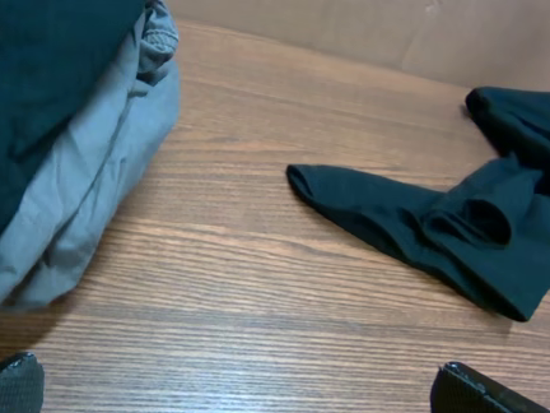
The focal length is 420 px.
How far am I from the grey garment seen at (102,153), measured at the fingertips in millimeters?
138 millimeters
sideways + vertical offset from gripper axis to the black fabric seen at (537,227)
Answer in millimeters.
right: 270 millimeters; down: 89 millimeters
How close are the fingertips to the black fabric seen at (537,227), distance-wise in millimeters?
389 millimeters
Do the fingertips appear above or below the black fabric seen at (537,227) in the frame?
below
